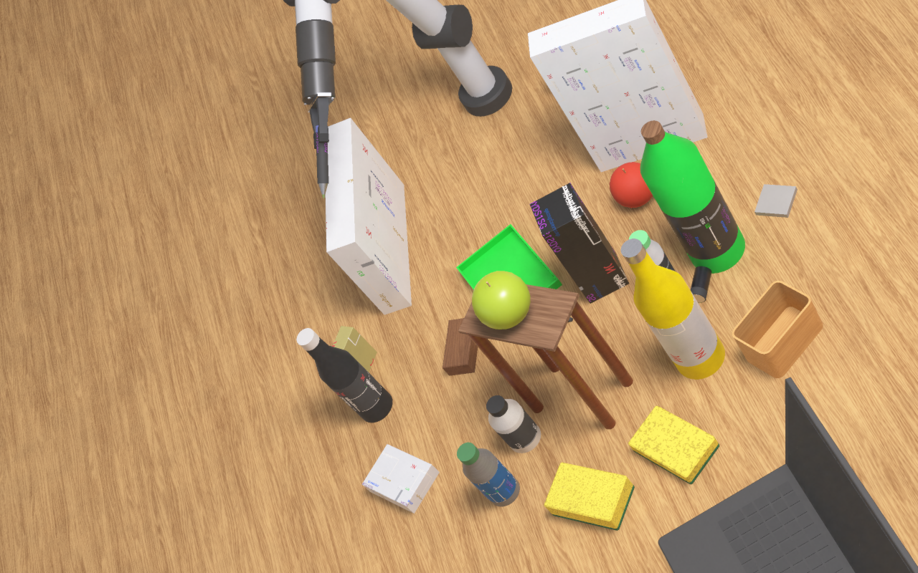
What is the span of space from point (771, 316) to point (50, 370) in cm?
140.1

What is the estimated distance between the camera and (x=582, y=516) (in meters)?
2.10

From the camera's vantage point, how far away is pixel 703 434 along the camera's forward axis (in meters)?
2.08

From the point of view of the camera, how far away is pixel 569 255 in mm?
2226

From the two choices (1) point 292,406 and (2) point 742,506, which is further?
(1) point 292,406

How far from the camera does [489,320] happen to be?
200.6 cm

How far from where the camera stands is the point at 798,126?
233.3 centimetres

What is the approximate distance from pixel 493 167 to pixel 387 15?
20.59 inches

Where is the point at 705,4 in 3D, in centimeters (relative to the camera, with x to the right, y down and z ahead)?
(42.9, -49.1, 256.3)

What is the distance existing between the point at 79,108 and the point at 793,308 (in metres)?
1.75

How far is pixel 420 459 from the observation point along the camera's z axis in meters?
2.27

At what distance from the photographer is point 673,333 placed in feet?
6.77

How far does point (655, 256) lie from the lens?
2198 millimetres

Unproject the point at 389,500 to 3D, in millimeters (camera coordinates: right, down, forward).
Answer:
(-107, 331, 2278)

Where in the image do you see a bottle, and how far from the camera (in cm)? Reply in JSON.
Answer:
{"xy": [488, 475], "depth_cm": 212.5}

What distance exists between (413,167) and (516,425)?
66.8 cm

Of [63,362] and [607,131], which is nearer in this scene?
[607,131]

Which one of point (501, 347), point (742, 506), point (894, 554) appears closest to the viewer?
point (894, 554)

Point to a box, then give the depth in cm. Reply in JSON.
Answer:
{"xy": [366, 218], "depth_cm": 242.1}
